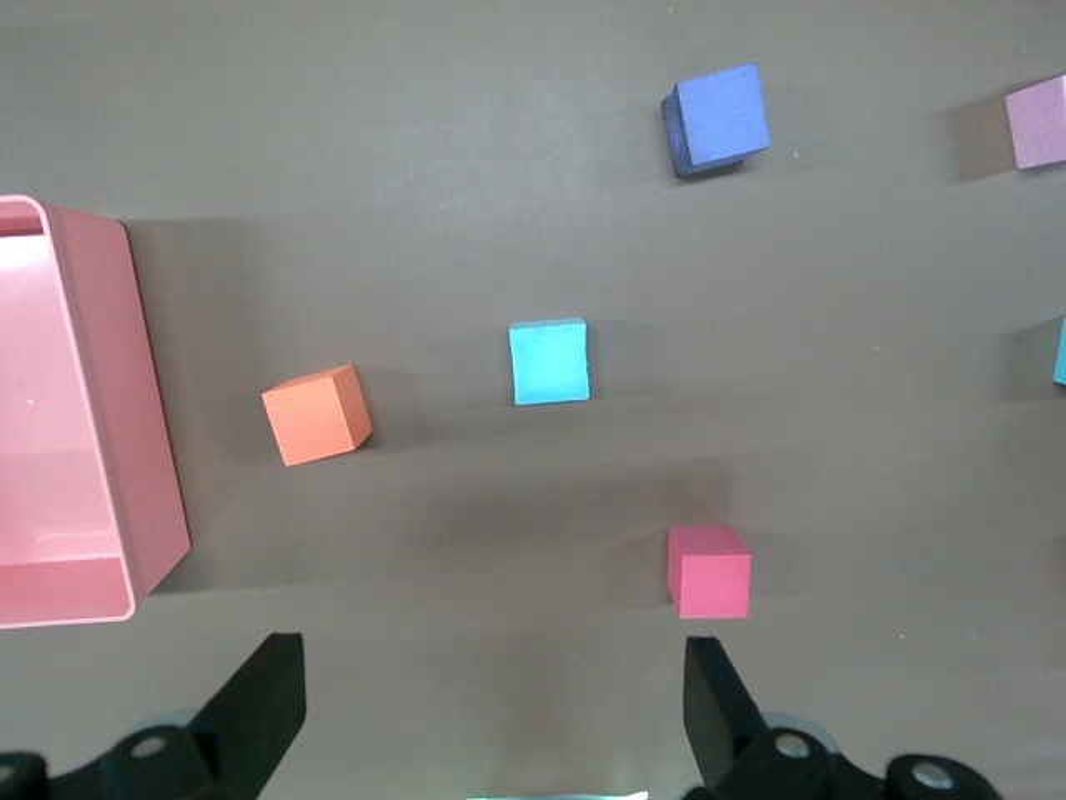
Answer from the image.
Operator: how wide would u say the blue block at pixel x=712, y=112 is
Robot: ~7.2 centimetres
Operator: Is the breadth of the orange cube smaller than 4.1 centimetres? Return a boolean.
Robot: False
